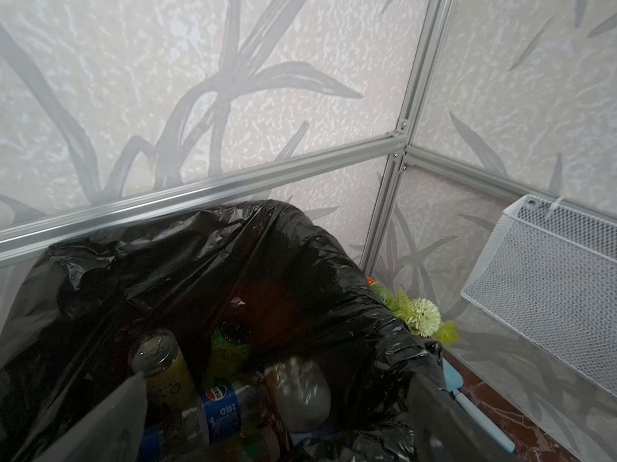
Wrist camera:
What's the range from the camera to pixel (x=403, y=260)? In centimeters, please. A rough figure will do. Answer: Estimated at 79 cm.
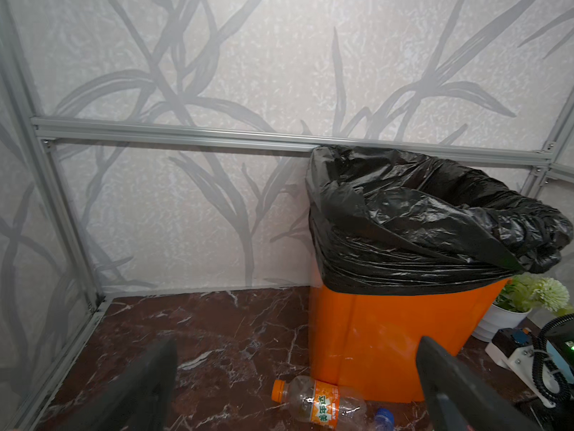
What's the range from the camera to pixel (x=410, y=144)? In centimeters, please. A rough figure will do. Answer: Estimated at 57 cm.
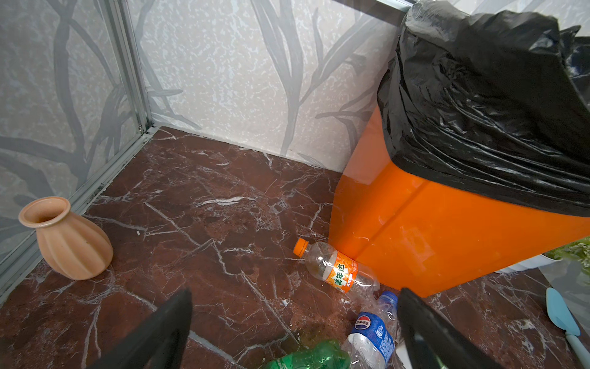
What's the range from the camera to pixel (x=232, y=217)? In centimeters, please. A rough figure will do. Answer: Estimated at 43 cm.
